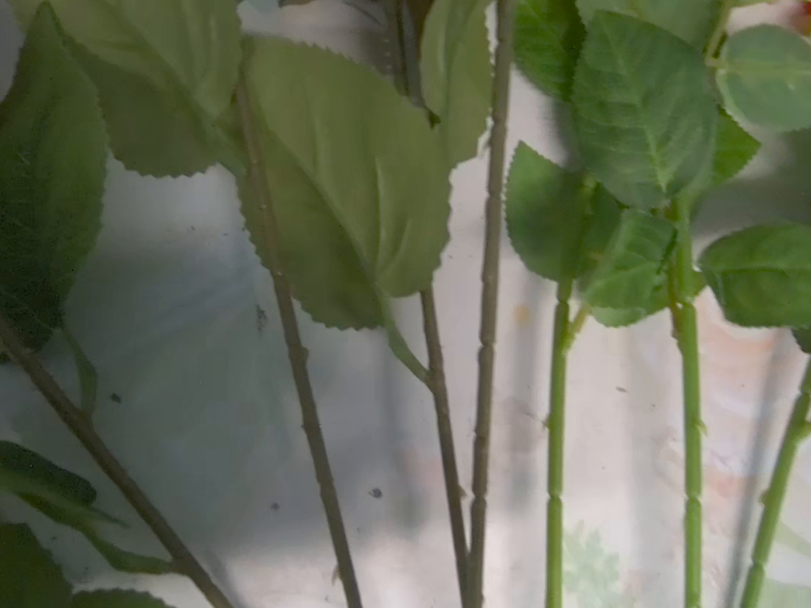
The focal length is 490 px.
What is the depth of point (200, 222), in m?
0.150
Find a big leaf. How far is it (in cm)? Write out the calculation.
Location: (646, 108)
Edge pixels: (573, 103), (716, 122)
Span in pixels = √((716 − 573)² + (122 − 103)²) = 144 px
Actual span ≈ 4.2 cm
Distance from the camera = focal length × actual span ÷ span in pixels = 490 × 4.2 ÷ 144 = 14.3 cm
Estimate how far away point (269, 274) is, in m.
0.151
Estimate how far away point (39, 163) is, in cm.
13.4
